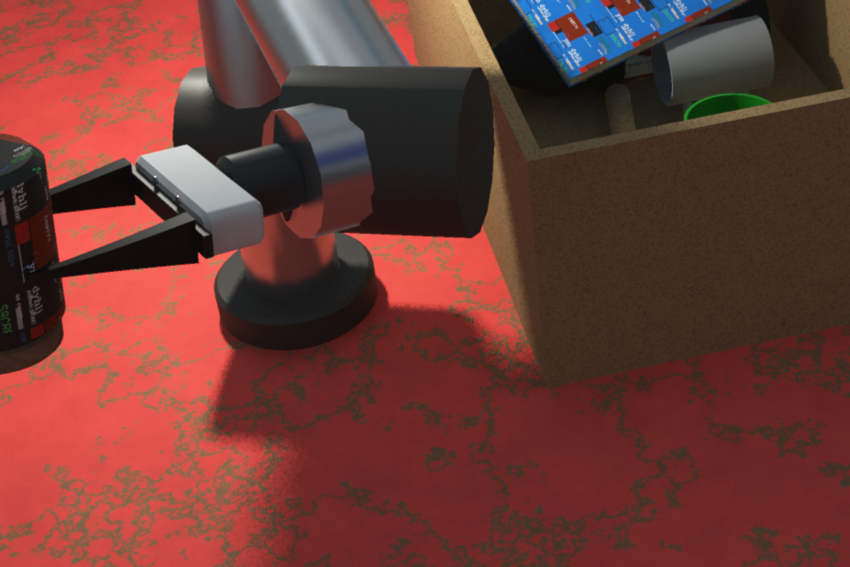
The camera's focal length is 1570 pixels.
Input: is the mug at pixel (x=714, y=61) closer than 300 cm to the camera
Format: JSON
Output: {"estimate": true}
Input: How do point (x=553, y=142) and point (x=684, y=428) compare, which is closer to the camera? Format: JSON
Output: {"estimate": "point (x=684, y=428)"}
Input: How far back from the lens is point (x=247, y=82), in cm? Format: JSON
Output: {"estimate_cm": 125}
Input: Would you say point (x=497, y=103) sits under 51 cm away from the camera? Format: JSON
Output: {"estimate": false}
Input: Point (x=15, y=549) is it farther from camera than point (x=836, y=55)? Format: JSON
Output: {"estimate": false}
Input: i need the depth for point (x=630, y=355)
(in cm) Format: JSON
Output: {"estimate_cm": 128}
